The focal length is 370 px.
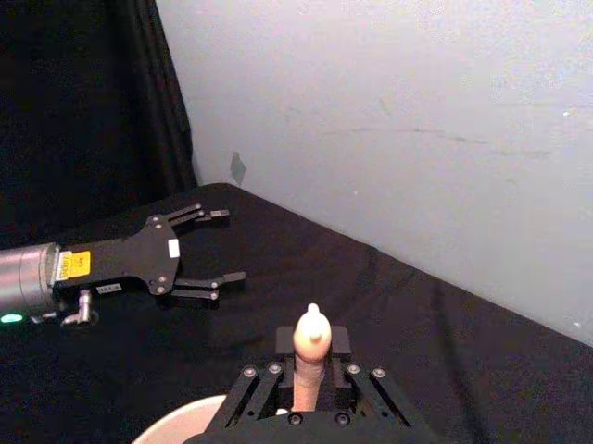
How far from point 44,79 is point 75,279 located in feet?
2.119

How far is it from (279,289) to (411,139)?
242 millimetres

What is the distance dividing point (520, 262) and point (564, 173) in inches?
4.02

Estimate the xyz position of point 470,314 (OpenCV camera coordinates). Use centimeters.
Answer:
(18.8, 9.9, 38.7)

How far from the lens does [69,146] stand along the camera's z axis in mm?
790

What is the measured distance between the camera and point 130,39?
2.568 feet

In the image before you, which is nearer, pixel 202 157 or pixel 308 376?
pixel 308 376

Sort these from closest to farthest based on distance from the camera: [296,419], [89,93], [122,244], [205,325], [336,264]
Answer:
[296,419] → [122,244] → [205,325] → [336,264] → [89,93]

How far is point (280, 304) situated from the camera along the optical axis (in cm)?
43.8

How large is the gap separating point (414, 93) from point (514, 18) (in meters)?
0.113

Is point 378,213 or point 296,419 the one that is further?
point 378,213

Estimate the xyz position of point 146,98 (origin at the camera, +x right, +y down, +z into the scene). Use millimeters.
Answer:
(-336, -283, 827)

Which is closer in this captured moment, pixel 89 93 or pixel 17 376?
pixel 17 376

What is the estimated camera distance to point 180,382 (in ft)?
1.140

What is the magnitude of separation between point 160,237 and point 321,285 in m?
0.217

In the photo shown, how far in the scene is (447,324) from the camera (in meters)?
0.379

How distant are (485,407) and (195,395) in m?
0.250

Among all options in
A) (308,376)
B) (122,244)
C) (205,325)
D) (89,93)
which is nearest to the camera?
(308,376)

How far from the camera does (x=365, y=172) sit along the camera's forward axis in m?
0.493

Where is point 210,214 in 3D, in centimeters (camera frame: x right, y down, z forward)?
(-8.1, -0.8, 35.2)

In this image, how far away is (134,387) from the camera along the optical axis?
0.347 metres

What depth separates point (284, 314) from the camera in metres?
0.422

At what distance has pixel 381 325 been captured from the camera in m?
0.388
